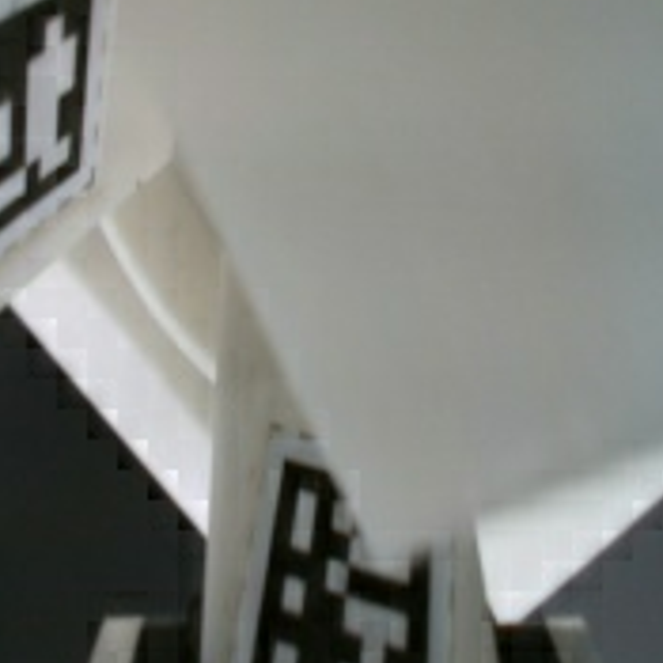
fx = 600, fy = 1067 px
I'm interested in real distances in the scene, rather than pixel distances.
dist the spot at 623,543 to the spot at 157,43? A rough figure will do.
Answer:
Approximately 127 millimeters.
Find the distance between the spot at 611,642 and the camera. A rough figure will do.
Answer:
Somewhere near 164 millimeters.
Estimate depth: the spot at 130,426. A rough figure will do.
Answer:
Roughly 142 millimeters.
